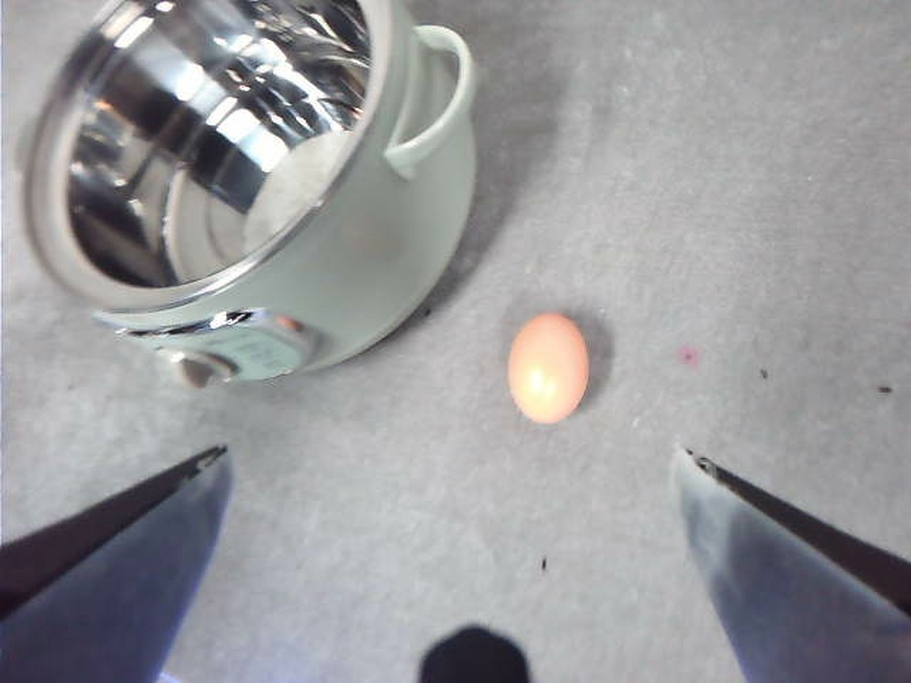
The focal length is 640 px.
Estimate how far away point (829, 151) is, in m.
0.347
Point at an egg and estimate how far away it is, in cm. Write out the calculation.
Pixel: (548, 367)
Edges: (548, 313), (548, 423)
Apparent size = 423 - 313 = 110 px
Physical size ≈ 5.8 cm
Distance from the camera = focal length · physical size / apparent size = 640 · 5.8 / 110 = 33.7 cm
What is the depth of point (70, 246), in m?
0.350
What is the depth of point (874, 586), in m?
0.082
